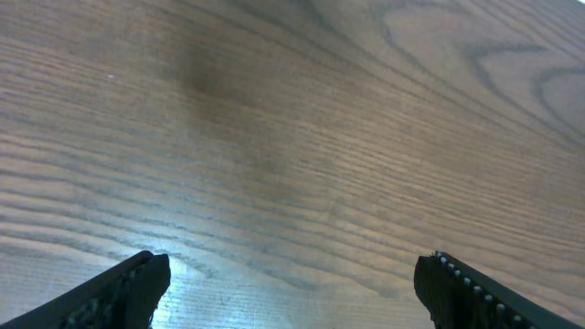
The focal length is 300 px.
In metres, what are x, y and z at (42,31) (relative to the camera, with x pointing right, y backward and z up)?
(-0.170, -0.198, 0.090)

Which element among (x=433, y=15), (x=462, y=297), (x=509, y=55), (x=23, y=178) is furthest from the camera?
(x=509, y=55)

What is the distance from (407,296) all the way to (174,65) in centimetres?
29.3

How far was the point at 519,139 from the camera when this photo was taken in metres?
0.315

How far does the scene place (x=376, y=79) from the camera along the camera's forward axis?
26.6 cm

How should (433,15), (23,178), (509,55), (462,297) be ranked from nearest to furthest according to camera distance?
(462,297) → (23,178) → (433,15) → (509,55)

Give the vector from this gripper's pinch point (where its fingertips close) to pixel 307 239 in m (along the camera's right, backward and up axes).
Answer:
(0.012, -0.162, -0.031)

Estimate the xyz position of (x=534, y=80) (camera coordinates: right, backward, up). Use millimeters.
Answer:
(257, -316, 90)

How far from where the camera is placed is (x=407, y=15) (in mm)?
270

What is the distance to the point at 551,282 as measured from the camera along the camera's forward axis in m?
0.341

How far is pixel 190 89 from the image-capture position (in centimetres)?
22.5

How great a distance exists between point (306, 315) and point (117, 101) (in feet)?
0.760

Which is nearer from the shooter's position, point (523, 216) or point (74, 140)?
point (74, 140)

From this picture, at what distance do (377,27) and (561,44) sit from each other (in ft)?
0.748

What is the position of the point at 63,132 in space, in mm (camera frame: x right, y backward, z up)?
(-161, -205, 22)

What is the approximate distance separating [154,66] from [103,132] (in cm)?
6.0

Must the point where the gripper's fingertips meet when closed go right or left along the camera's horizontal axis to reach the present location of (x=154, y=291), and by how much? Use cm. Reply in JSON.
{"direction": "left", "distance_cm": 4.3}

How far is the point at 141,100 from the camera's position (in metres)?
0.217

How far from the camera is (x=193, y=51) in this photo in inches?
8.82

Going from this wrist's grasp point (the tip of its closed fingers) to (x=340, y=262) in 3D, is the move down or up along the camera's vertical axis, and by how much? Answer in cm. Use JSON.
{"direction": "down", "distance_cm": 5.4}

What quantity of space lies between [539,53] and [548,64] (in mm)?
18

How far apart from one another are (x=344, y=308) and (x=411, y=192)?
0.410 feet

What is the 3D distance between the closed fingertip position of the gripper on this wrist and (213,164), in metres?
0.155

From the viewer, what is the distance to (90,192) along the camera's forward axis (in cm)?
21.2

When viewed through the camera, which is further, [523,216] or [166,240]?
[523,216]

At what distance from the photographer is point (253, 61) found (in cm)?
23.6

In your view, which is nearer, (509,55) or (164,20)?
(164,20)
